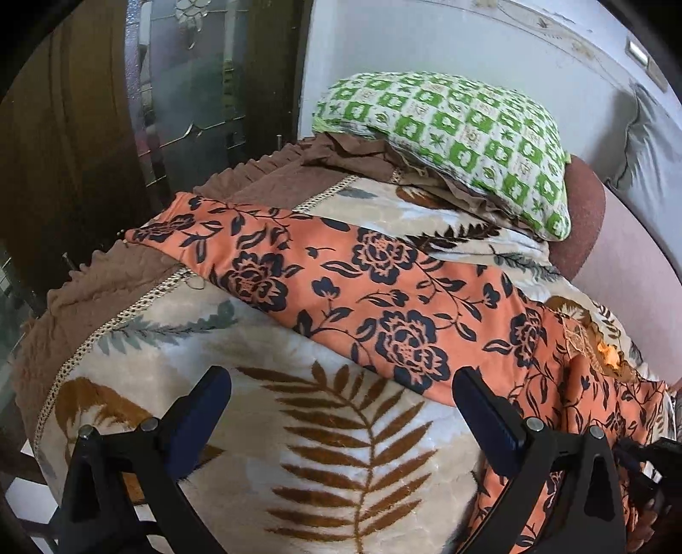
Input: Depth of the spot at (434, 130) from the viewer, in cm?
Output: around 33.6 cm
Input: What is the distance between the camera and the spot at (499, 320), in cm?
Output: around 23.2 cm
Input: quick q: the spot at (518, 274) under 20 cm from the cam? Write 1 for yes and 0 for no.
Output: 0
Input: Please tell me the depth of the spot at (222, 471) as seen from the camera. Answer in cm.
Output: around 13.2 cm
